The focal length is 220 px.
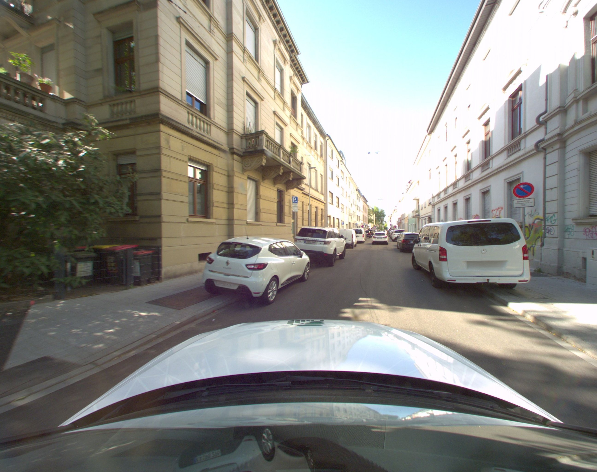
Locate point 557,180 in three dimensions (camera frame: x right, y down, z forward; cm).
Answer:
(810, -170, 712)

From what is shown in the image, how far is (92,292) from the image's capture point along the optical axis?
541 centimetres

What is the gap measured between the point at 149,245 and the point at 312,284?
510 centimetres

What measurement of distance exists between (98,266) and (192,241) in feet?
8.14

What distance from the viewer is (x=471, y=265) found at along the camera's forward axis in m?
5.45

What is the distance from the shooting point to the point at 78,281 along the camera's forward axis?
493cm

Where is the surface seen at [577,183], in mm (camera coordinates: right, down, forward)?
(7873, -1461, 6408)

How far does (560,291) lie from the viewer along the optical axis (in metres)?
5.28

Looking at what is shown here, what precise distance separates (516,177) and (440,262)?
7.21m

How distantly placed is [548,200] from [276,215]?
11.3 meters

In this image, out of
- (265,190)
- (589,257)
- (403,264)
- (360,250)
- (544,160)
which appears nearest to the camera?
(589,257)

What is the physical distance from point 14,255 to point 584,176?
540 inches

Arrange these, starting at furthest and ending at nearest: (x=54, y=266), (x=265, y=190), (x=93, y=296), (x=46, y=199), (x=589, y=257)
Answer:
(x=265, y=190) → (x=589, y=257) → (x=93, y=296) → (x=54, y=266) → (x=46, y=199)

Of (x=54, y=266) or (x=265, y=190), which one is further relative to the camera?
(x=265, y=190)

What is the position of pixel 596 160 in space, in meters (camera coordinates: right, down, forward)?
(7.98, -1.98, 6.06)

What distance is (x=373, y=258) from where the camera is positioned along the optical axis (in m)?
13.2

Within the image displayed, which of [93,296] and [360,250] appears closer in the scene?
[93,296]

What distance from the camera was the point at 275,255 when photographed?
5.47m

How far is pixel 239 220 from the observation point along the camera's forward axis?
9.74m

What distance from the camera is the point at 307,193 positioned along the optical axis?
19983 mm

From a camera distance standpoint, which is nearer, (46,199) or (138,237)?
(46,199)

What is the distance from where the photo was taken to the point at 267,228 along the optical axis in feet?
39.8

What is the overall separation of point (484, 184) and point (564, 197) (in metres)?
5.96
